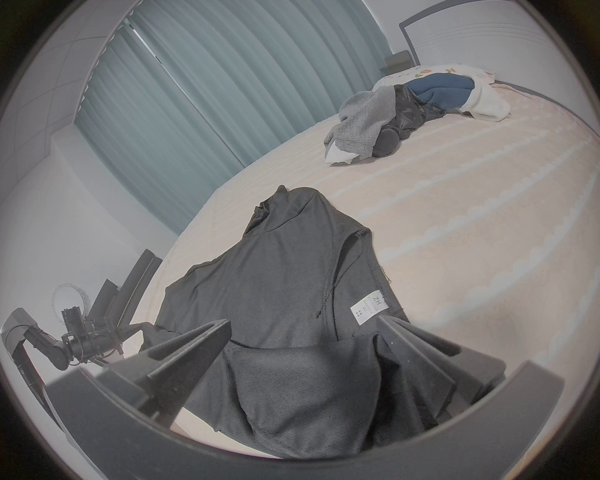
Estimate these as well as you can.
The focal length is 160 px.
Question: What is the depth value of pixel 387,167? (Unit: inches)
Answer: 9.7 in

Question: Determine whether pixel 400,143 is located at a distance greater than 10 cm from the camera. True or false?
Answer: true

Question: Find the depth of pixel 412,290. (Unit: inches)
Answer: 4.8 in

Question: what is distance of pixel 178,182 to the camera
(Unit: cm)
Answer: 156.4 cm

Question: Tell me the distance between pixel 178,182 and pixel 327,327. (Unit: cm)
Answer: 217.3 cm

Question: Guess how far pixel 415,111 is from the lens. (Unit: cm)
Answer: 26.5 cm

